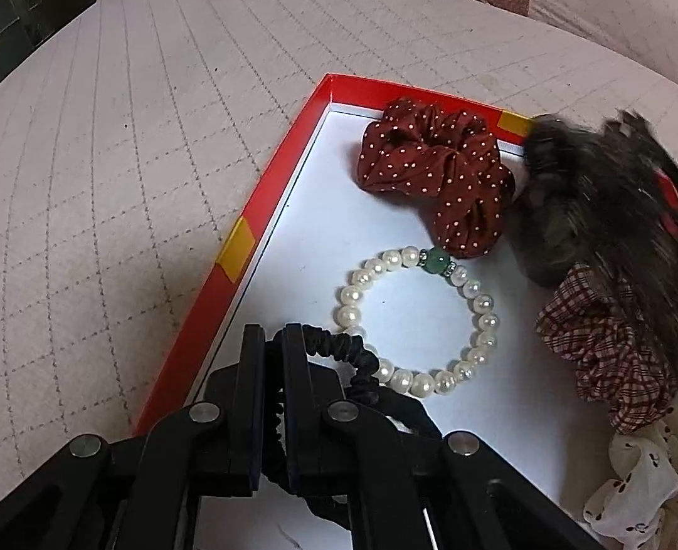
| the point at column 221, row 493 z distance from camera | 68 mm. |
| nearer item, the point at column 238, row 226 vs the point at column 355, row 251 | The point at column 238, row 226. |
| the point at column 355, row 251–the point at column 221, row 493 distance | 131 mm. |
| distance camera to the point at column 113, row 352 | 154 mm. |
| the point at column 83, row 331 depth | 159 mm. |
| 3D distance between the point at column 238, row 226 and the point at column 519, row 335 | 135 mm. |
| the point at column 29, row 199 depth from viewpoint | 203 mm. |
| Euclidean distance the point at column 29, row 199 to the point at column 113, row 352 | 151 mm. |
